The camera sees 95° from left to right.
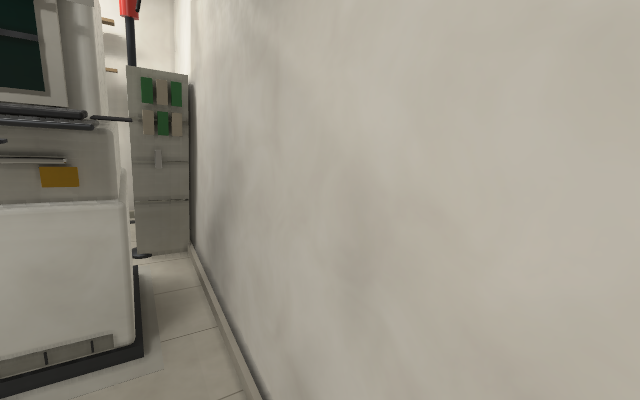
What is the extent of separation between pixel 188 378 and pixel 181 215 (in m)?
1.80

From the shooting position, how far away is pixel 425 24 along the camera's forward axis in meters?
0.64

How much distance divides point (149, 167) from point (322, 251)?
2.52 metres

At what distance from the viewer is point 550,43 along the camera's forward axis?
0.46 m

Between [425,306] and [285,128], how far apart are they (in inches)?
34.45

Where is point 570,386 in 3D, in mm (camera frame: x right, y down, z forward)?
(390, 290, 456)

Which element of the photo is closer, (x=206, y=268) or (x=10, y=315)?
(x=10, y=315)

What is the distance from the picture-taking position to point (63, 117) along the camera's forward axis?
121.7 cm

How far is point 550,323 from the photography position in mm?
474

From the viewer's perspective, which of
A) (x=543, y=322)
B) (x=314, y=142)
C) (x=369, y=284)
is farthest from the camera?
(x=314, y=142)

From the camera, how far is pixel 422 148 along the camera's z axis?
2.179 ft

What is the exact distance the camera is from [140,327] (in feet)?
6.48

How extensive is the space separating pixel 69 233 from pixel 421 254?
172.8 centimetres

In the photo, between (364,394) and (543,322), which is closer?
(543,322)

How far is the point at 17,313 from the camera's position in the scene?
1481mm

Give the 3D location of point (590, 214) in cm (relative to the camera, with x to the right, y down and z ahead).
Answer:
(39.3, 2.1, 42.6)

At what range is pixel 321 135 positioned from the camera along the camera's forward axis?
1.01m

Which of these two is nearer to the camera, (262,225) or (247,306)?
(262,225)

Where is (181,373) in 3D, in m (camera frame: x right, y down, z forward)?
(-0.843, 1.056, 1.785)

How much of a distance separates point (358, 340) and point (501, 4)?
884 millimetres

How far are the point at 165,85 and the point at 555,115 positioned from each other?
3007mm

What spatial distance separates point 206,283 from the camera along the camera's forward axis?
2.55 m

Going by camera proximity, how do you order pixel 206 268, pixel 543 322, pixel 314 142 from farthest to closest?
1. pixel 206 268
2. pixel 314 142
3. pixel 543 322
